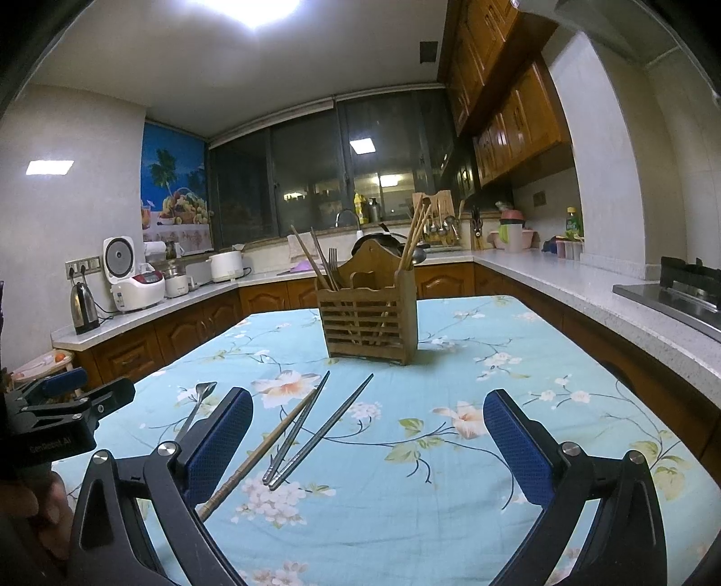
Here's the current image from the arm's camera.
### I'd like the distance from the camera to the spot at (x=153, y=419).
Roughly 28.1 cm.

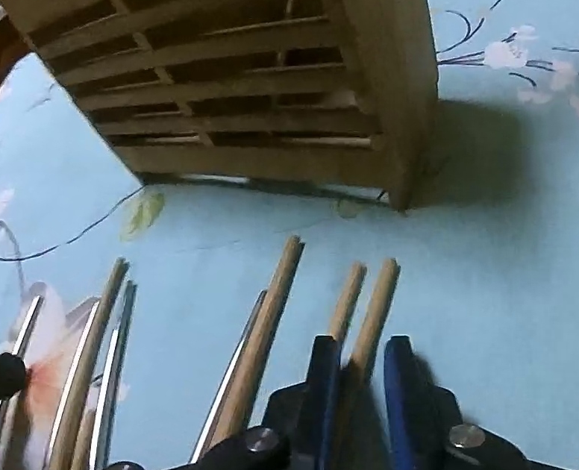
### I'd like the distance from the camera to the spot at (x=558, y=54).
Roughly 16.9 cm.

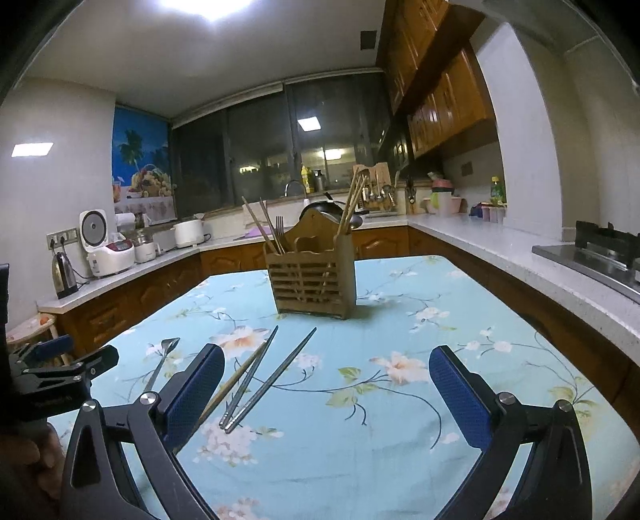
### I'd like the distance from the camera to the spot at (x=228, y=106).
Roughly 190.4 cm.

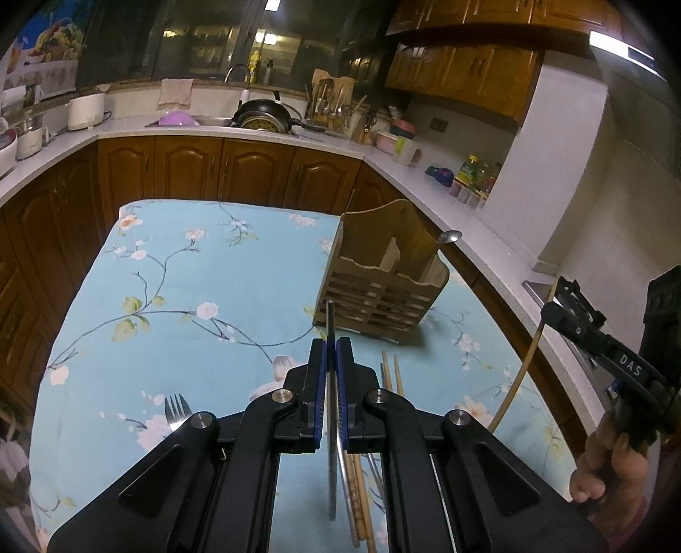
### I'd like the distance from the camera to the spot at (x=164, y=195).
Roughly 111.2 cm.

